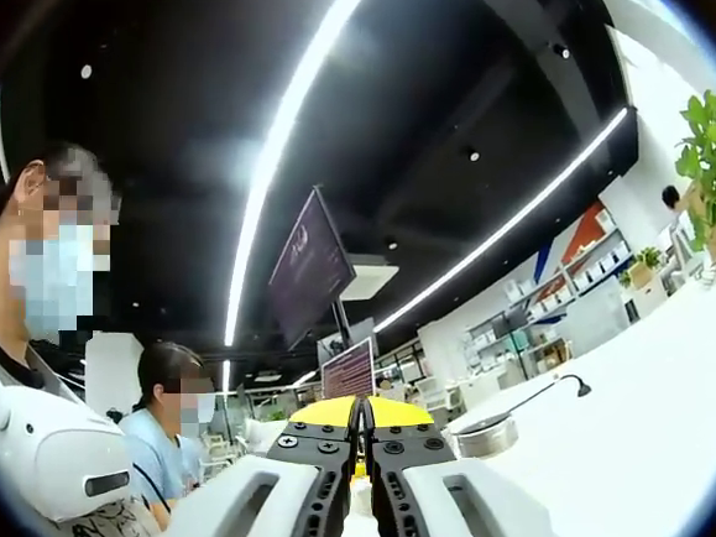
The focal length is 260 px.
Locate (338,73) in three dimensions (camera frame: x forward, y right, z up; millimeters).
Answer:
(1516, -149, 1427)

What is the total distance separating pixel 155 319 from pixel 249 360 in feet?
7.129

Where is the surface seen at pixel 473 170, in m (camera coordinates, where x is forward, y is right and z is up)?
(2.553, 1.267, 1.103)

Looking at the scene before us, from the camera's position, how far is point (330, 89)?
1.617 meters

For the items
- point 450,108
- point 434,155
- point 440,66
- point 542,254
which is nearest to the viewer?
point 440,66

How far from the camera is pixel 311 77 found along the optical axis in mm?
1239

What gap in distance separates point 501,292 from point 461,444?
219.70 inches

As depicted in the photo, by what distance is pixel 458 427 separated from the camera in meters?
0.685

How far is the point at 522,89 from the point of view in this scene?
1720mm

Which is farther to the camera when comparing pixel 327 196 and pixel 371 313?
pixel 371 313

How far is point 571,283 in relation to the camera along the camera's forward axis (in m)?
3.586

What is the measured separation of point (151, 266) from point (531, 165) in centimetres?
486.9

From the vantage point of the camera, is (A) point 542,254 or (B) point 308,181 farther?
(A) point 542,254

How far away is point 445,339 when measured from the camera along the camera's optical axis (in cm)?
502.2

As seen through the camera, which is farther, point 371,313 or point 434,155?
point 371,313

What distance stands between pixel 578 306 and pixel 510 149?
2048 millimetres

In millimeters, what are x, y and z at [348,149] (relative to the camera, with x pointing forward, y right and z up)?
(2106, -88, 1040)

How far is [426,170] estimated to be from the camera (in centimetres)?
245.6

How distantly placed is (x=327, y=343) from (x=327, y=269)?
1.496m

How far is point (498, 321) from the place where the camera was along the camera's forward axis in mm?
3588

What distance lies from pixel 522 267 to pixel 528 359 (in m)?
1.945

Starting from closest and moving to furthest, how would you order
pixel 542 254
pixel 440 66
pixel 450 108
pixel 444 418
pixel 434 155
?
pixel 440 66, pixel 450 108, pixel 434 155, pixel 444 418, pixel 542 254

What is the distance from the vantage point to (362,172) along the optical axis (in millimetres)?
2344
